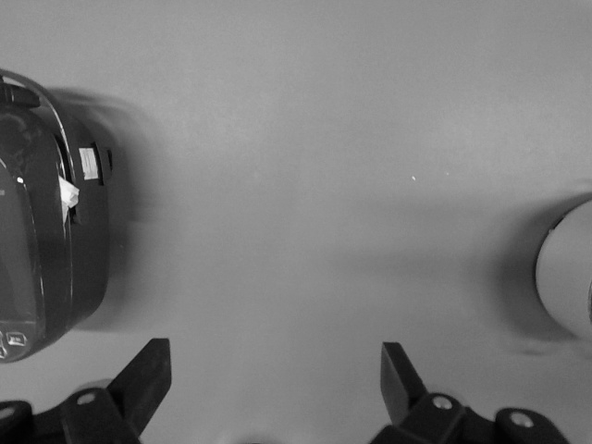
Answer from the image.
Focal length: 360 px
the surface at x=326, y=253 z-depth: 62 centimetres.
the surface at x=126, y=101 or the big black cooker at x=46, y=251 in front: The big black cooker at x=46, y=251.
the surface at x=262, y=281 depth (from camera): 63 centimetres.
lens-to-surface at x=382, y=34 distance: 55 centimetres.
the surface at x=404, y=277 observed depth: 62 centimetres.
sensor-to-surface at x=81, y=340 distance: 66 centimetres.
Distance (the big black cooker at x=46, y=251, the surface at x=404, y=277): 53 centimetres.
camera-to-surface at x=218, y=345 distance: 66 centimetres.
